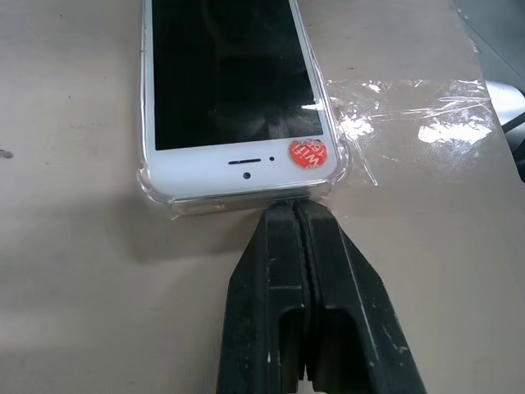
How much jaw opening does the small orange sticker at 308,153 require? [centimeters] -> ~1.1 cm
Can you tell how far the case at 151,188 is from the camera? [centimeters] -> ~8.9 cm
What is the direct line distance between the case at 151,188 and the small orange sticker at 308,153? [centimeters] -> ~4.6 cm
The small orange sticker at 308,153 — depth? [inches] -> ~3.7 in
